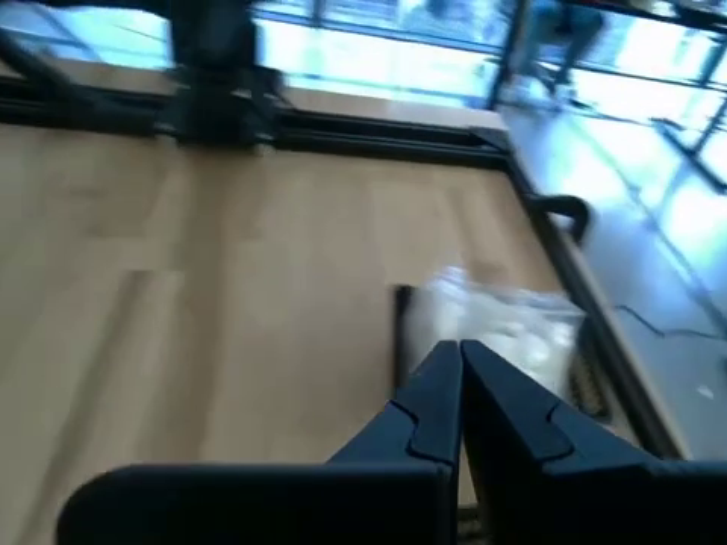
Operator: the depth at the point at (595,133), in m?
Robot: Looks like 2.884 meters.
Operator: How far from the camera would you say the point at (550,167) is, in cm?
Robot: I'd estimate 249.2 centimeters.
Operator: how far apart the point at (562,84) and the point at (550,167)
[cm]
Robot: About 86.1 centimeters, straight-line.
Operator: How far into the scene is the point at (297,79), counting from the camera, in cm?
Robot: 274.6 centimeters.
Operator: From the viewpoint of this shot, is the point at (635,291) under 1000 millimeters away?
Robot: no
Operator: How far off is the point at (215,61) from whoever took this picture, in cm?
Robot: It's roughly 54.5 centimeters from the lens.
